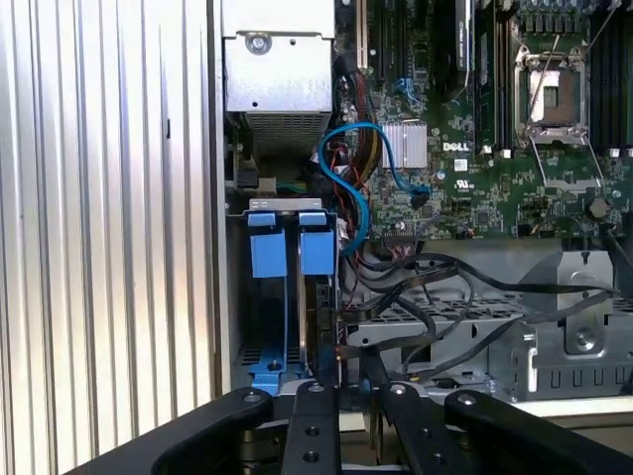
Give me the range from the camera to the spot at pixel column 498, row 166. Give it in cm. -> 39.8
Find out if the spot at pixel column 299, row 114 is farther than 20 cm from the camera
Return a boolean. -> True
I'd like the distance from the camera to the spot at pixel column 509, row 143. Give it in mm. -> 385
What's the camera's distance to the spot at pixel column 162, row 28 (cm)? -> 38.1
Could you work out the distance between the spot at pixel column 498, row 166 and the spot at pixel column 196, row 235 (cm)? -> 31.1
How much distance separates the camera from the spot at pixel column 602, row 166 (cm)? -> 40.8
